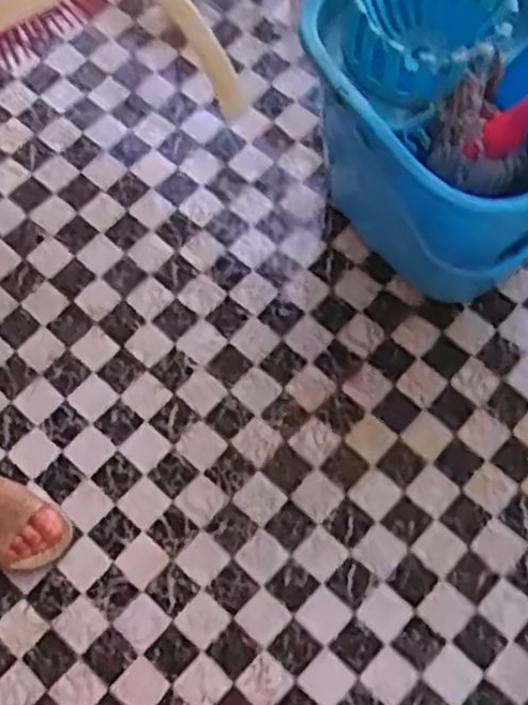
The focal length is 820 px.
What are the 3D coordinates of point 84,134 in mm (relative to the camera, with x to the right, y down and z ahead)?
(-263, -318, 1221)

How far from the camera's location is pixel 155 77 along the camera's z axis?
4.186ft

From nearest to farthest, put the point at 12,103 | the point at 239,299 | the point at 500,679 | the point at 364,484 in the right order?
the point at 500,679
the point at 364,484
the point at 239,299
the point at 12,103

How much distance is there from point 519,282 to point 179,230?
468mm

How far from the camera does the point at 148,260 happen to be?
113.1 cm

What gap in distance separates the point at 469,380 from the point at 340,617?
33.9 centimetres

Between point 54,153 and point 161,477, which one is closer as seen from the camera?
point 161,477

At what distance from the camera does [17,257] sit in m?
1.134

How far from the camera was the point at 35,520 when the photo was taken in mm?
955

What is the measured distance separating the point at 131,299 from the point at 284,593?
435 mm

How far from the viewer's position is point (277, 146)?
3.899 feet

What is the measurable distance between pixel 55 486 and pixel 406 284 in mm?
520

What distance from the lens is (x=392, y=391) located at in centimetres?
102.8

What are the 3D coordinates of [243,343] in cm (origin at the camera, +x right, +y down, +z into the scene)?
(-2.6, -1.2, 106.6)

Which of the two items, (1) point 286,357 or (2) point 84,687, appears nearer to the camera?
(2) point 84,687

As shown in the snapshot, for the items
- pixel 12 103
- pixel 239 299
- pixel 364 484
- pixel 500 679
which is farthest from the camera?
pixel 12 103

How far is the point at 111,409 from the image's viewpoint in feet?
3.400

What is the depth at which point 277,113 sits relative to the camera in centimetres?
120.7

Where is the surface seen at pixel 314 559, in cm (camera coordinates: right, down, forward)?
(5.9, 24.2, 94.6)

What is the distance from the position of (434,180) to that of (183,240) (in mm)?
409

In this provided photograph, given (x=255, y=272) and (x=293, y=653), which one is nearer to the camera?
(x=293, y=653)

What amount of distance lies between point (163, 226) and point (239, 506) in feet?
1.359

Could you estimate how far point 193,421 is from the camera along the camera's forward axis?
1025 mm
